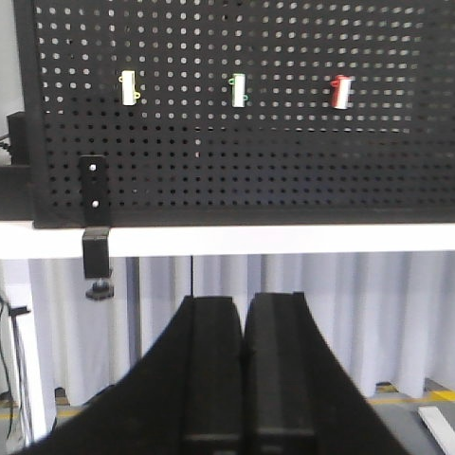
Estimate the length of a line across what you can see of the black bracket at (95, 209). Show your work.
Actual size ~ 18.2 cm
Opposite edges: (93, 155), (99, 300)
Apparent size = sqrt((99 - 93)**2 + (300 - 155)**2) = 145 px
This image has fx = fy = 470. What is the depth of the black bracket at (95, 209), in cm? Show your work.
Distance = focal length * actual size / apparent size = 470 * 18.2 / 145 = 59.0 cm
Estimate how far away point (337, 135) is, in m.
0.608
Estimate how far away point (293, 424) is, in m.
0.073
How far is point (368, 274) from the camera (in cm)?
140.7
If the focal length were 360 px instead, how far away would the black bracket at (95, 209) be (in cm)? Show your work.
Distance = focal length * actual size / apparent size = 360 * 18.2 / 145 = 45.2 cm
